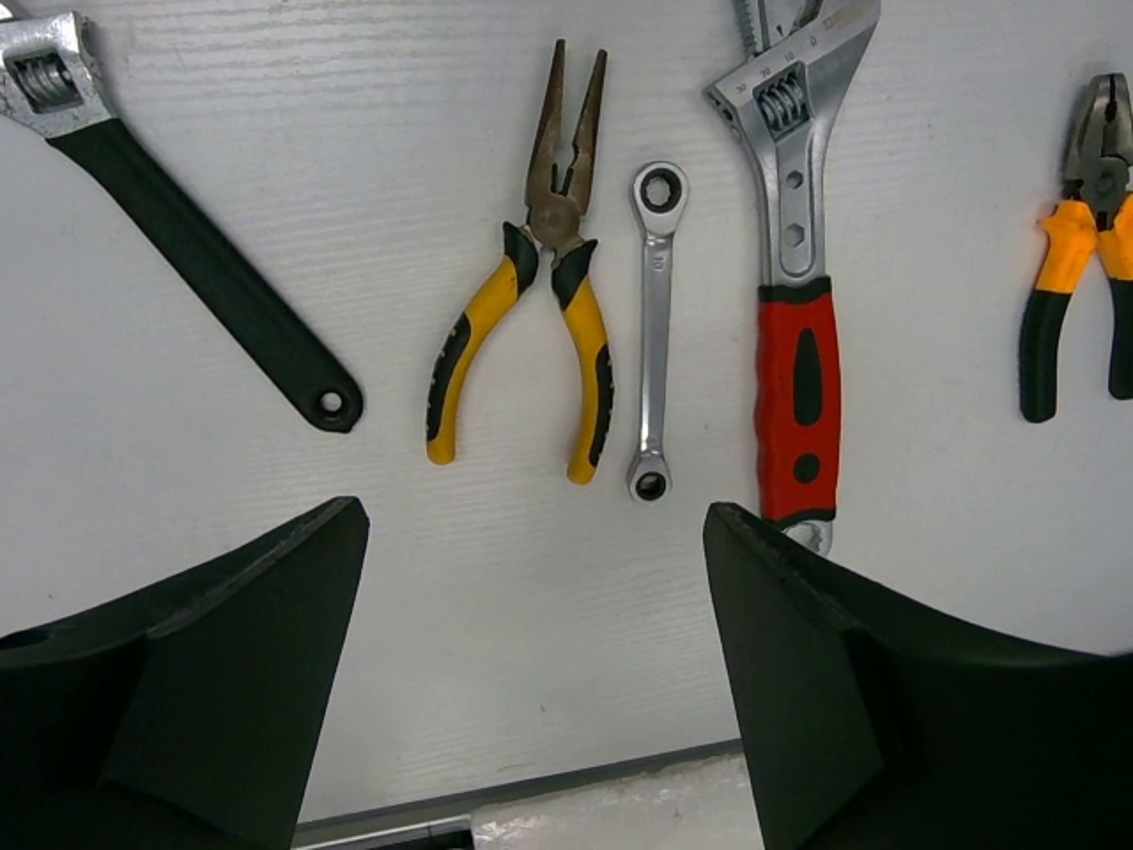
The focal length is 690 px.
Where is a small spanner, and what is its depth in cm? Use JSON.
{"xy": [655, 319], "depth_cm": 27.6}
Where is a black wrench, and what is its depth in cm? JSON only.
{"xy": [195, 257], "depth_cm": 24.0}
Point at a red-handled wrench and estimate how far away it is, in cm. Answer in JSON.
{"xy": [792, 301], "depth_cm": 27.0}
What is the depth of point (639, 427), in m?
0.291
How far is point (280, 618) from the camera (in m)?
0.105
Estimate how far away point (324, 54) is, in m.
0.232
